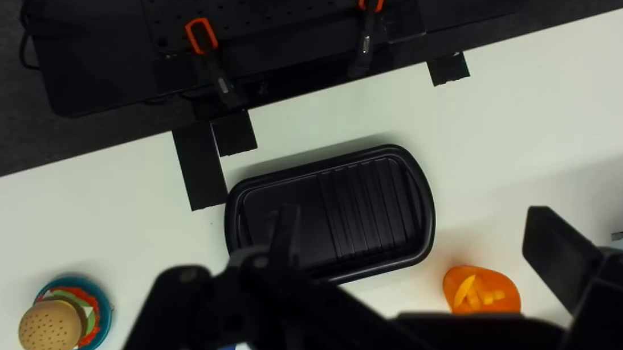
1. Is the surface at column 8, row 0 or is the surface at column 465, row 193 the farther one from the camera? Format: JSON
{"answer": "surface at column 8, row 0"}
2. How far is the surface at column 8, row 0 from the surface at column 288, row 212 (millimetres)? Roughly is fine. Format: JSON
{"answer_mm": 1533}
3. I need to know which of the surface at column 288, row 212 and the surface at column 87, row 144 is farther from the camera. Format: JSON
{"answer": "surface at column 87, row 144"}
